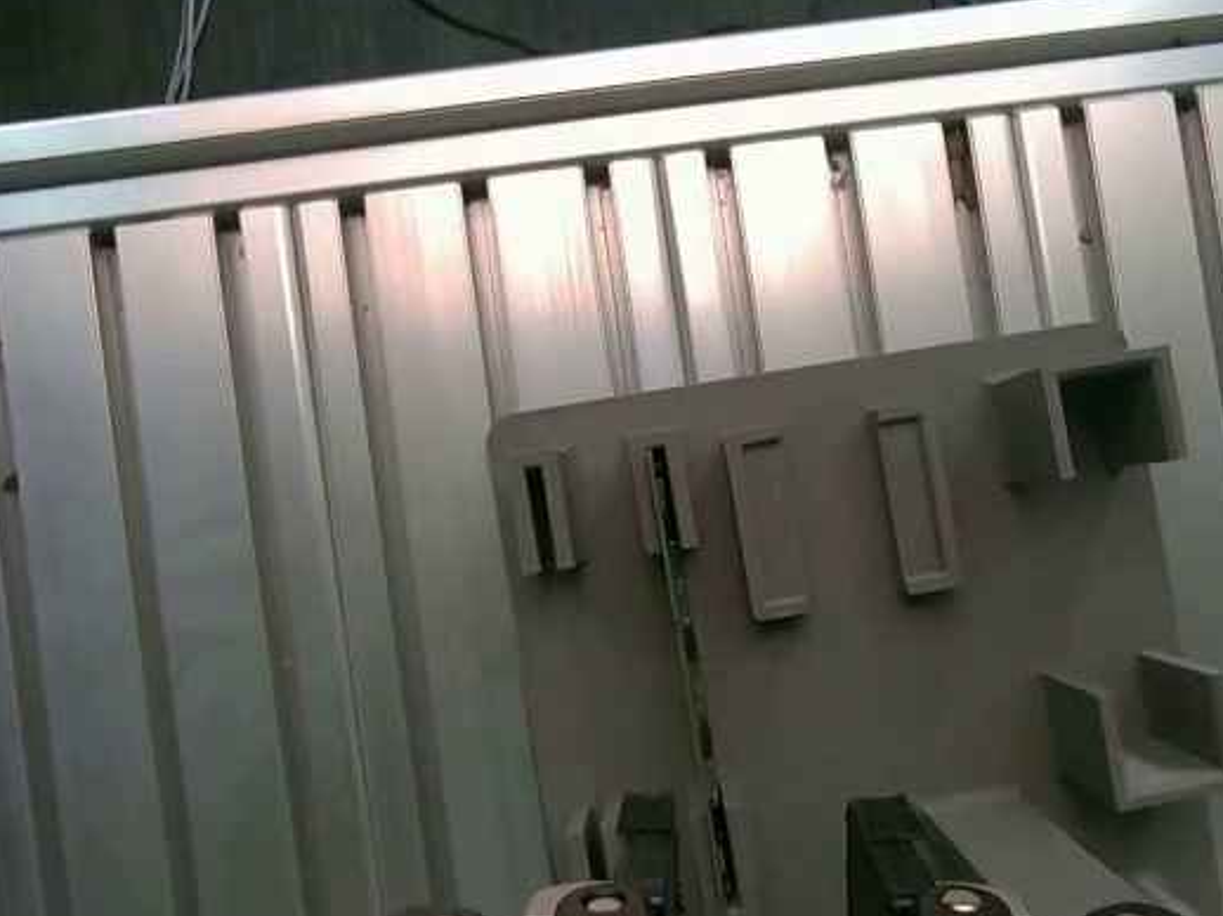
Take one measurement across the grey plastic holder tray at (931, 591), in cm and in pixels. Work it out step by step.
Physical size ≈ 20.5 cm
Edge pixels: (535, 744), (1174, 642)
Size in the image = √((1174 - 535)² + (744 - 642)²) = 647 px
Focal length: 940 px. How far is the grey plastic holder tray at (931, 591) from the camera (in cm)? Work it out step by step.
Distance from the camera = focal length · physical size / size in the image = 940 · 20.5 / 647 = 29.8 cm
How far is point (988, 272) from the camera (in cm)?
31.0
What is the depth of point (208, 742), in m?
0.29
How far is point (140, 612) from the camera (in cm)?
29.3
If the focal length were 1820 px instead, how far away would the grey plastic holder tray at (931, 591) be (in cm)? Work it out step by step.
Distance from the camera = focal length · physical size / size in the image = 1820 · 20.5 / 647 = 57.7 cm
